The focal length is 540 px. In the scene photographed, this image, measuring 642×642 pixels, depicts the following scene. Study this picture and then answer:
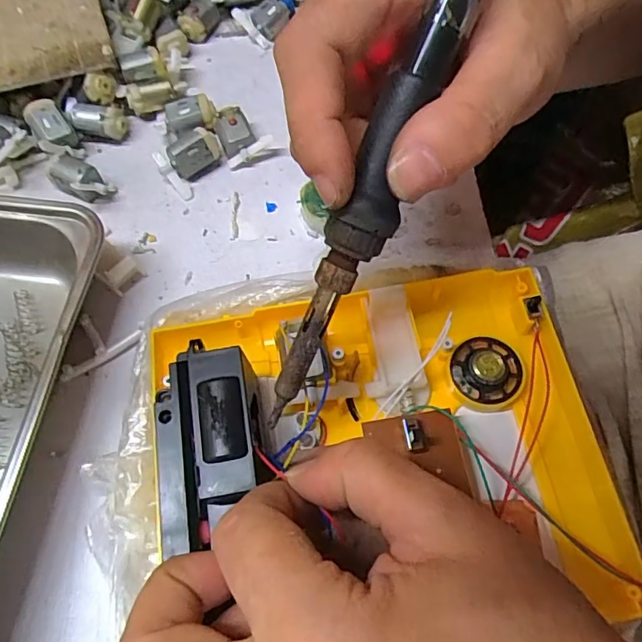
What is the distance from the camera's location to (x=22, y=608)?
8.46 inches

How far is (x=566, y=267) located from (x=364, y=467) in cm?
26.7

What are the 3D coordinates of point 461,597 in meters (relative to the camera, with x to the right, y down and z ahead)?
(0.032, 0.063, 0.123)

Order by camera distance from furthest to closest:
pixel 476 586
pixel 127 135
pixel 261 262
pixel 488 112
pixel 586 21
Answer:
pixel 127 135, pixel 261 262, pixel 586 21, pixel 488 112, pixel 476 586

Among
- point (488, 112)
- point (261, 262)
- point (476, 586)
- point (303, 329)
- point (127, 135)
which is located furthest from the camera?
point (127, 135)

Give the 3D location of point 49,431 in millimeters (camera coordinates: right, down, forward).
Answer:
(-123, 50, 244)

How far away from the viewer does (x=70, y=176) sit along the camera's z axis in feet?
0.944

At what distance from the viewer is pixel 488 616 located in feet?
0.398

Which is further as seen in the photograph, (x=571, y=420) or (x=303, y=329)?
(x=571, y=420)

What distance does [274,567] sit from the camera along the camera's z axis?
12.9 cm

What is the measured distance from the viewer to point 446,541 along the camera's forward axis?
13.8 centimetres

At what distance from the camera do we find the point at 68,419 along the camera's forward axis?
0.248 metres

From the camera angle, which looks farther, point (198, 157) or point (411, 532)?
point (198, 157)

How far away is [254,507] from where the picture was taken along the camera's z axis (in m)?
0.146

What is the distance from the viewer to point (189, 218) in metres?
0.298

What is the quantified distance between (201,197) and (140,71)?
3.46 inches

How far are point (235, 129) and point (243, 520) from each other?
23.2 centimetres

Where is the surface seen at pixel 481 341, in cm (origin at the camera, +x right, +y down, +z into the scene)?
(6.7, 0.8, 22.4)

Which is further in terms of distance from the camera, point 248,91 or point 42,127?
point 248,91

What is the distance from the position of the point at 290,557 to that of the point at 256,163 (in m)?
0.238

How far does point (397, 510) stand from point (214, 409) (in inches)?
2.68

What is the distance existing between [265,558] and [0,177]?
27.1 cm

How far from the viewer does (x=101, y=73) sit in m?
0.301
